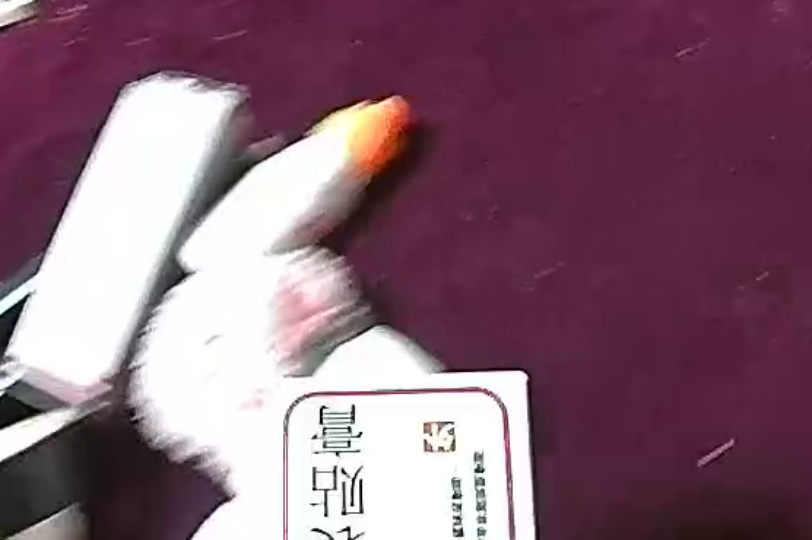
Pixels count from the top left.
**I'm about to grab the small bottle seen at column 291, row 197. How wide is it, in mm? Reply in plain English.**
A grasp on the small bottle seen at column 291, row 197 requires a jaw opening of about 27 mm.

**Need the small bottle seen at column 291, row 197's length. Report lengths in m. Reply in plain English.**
The length of the small bottle seen at column 291, row 197 is about 0.077 m.

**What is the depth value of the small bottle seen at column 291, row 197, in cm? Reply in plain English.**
The small bottle seen at column 291, row 197 sits 24.1 cm from the camera.

